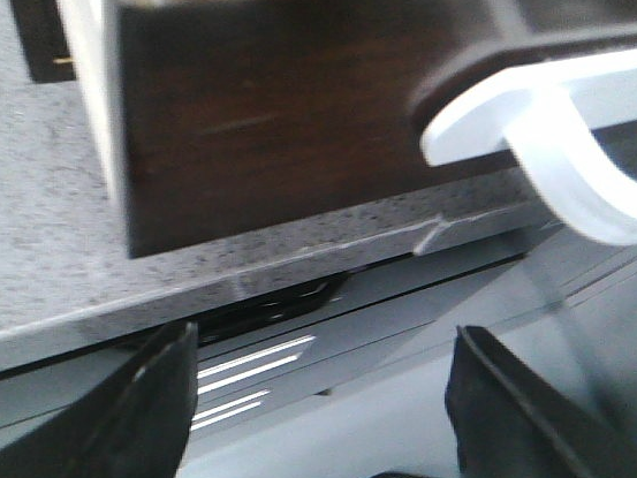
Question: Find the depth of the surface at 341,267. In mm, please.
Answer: Close to 301 millimeters.

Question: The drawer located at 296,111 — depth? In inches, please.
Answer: Depth: 3 inches.

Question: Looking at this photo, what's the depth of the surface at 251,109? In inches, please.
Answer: About 3 inches.

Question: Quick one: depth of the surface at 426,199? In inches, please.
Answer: Somewhere near 12 inches.

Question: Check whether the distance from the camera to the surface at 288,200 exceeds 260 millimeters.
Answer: no

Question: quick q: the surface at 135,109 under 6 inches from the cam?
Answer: yes

